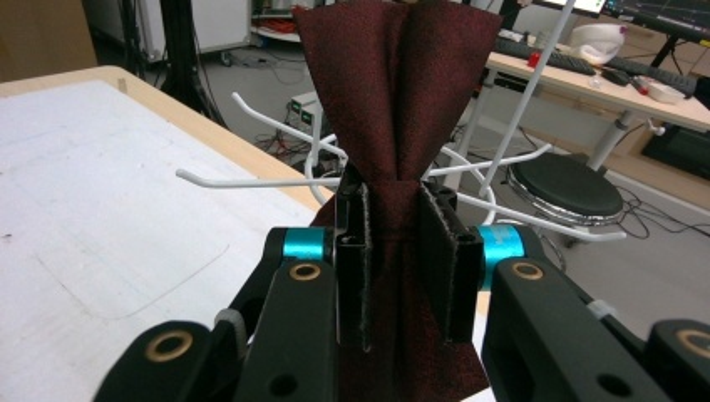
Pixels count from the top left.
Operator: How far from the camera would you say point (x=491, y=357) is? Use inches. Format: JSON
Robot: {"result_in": 2.9}
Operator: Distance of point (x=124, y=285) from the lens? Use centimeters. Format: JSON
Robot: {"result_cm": 33.9}
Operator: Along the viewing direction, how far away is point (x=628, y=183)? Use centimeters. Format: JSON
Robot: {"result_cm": 220.1}
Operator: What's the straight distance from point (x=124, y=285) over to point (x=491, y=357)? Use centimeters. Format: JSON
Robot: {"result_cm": 36.3}
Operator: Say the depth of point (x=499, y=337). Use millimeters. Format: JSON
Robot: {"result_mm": 69}
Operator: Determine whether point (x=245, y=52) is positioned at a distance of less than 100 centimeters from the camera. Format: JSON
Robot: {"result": false}
